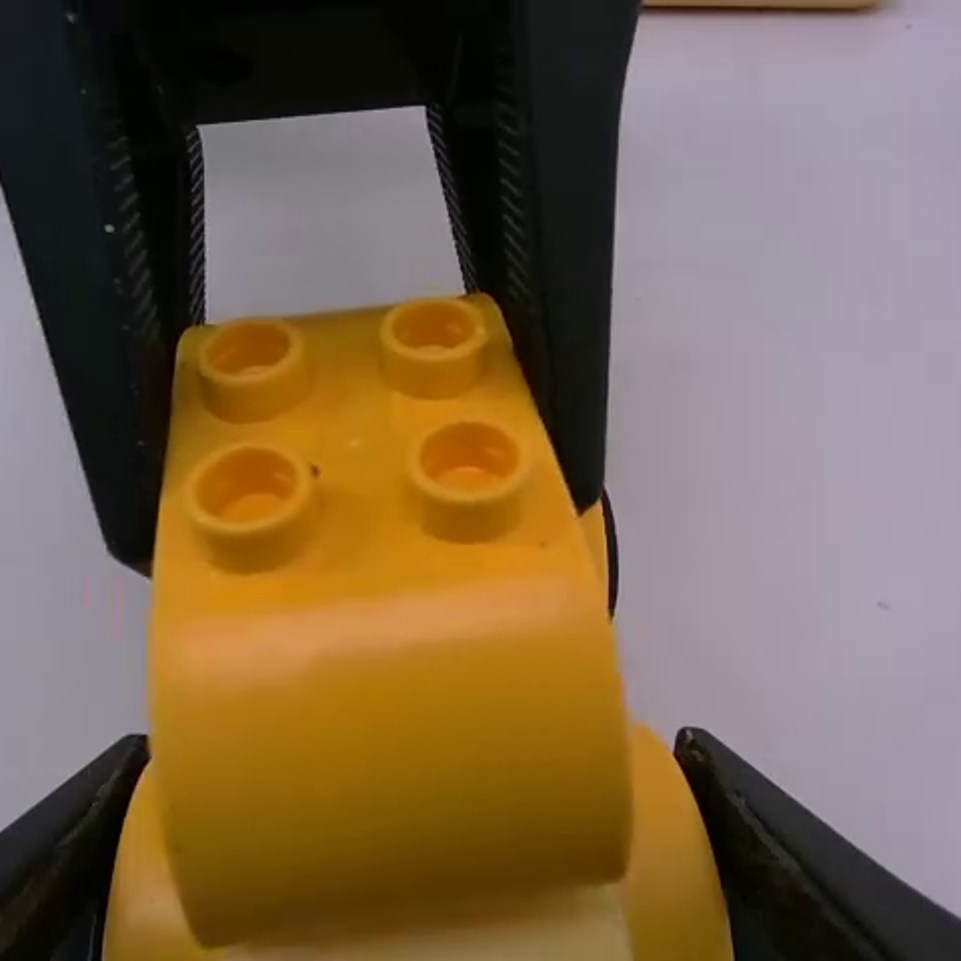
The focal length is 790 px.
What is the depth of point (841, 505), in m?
0.15
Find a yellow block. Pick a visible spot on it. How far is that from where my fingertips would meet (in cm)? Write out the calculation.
Where the fingertips would meet: at (418, 777), depth ≈ 9.5 cm
Yellow block: at (385, 699), depth ≈ 5.8 cm
Ahead = object depth - fingertip depth = 5.8 - 9.5 = -3.7 cm
Right of the fingertips ≈ -0.3 cm
Down from the fingertips ≈ -1.9 cm
Straight-line distance = √(ahead² + right² + down²) = √((-3.7)² + (-0.3)² + (-1.9)²) = 4.2 cm
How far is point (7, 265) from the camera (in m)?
0.20
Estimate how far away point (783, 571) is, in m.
0.14
